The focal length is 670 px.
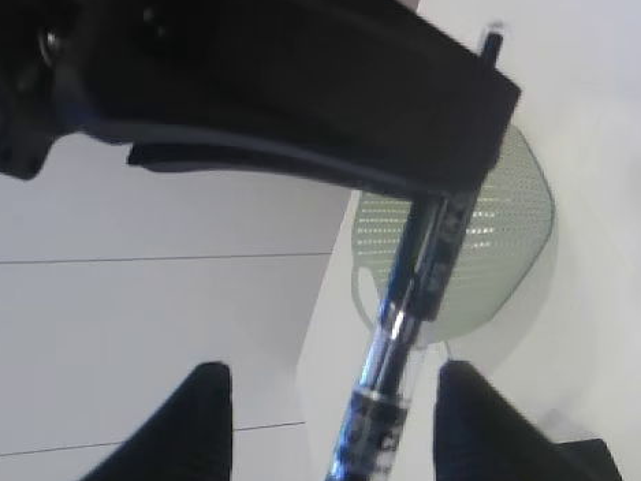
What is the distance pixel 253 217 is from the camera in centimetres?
146.2

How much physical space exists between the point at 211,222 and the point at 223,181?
0.13 metres

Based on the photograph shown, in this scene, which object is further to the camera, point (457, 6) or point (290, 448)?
point (290, 448)

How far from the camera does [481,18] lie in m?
0.59

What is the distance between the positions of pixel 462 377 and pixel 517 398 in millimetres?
475

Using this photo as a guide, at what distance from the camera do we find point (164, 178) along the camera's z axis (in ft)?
4.88

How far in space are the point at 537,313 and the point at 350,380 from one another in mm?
480

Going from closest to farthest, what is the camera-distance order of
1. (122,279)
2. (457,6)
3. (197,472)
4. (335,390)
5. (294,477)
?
1. (197,472)
2. (457,6)
3. (335,390)
4. (294,477)
5. (122,279)

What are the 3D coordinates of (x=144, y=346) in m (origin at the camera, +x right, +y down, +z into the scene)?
(-0.320, 0.192, 1.223)

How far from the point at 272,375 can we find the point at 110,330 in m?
0.31

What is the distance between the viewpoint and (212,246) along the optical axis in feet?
4.56

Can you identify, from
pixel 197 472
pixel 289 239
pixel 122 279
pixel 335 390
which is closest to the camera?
pixel 197 472

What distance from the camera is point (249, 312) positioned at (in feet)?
4.31

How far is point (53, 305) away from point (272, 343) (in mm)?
407

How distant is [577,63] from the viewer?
0.47m

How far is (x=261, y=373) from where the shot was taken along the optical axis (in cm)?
123.6

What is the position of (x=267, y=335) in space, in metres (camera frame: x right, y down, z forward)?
(-0.102, 0.182, 1.289)

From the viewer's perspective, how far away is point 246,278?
4.464ft

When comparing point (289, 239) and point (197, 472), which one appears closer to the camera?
point (197, 472)

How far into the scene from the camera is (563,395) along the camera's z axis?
493 millimetres

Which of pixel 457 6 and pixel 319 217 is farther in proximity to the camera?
pixel 319 217

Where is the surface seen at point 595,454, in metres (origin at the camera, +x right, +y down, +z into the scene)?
(0.180, 0.140, 0.446)

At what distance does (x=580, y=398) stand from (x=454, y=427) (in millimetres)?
418
